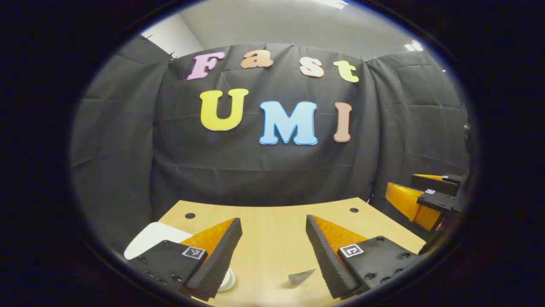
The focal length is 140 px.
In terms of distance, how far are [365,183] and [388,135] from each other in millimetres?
367

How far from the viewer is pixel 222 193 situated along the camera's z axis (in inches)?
24.93

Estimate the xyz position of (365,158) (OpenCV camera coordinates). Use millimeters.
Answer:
(546, 13, 662)

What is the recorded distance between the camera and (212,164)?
2.045 ft

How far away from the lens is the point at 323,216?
466mm

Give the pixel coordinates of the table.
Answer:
(272,221)

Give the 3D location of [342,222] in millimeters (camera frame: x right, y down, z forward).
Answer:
(267, 289, 416)

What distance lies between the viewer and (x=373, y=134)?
65.6cm

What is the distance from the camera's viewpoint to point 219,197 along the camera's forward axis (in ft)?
2.08

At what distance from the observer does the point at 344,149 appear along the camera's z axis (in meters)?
0.66

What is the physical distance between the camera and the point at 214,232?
3.94 inches

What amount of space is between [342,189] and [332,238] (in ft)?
2.27

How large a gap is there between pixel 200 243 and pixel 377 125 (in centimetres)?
96.5

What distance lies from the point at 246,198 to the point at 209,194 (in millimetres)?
201

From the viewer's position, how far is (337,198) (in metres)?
0.67
